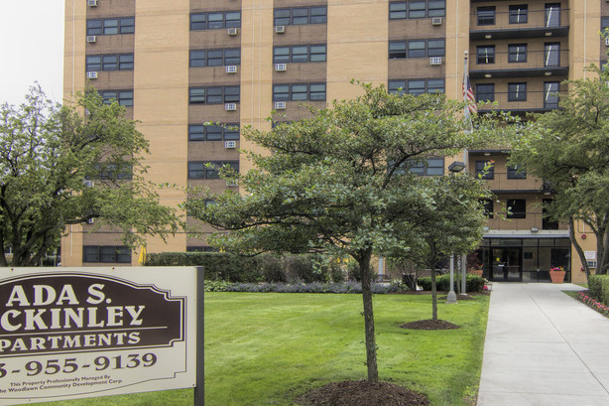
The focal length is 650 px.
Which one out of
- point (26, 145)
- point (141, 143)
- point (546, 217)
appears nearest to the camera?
point (26, 145)

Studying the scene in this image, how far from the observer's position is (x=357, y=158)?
8.08m

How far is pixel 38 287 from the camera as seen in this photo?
17.6 feet

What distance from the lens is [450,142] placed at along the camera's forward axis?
7543mm

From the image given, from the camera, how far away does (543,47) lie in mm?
41321

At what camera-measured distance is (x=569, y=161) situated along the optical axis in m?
26.3

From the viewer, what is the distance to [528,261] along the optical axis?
40.8 meters

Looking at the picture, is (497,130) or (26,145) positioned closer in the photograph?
(497,130)

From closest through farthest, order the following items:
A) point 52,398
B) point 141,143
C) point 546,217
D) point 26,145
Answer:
point 52,398 → point 26,145 → point 141,143 → point 546,217

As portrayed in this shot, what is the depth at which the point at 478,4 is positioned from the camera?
4281 centimetres

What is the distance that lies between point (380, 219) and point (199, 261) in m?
29.5

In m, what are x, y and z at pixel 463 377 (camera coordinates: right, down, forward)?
(2.43, 2.66, 9.89)

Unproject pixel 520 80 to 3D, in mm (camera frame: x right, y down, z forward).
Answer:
(14392, -8144, 42049)

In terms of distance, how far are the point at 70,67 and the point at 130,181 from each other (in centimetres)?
1784

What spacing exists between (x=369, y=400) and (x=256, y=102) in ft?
118

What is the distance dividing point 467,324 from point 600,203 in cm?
999

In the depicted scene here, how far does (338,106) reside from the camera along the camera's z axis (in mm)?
7905

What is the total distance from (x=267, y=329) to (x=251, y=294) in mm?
13059

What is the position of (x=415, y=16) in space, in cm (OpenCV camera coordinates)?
(694, -1171, 4002)

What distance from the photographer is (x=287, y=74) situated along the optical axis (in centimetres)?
4232

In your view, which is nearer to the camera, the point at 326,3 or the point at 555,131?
the point at 555,131

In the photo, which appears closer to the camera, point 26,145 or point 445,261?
point 26,145

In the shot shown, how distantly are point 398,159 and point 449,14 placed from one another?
34.2m
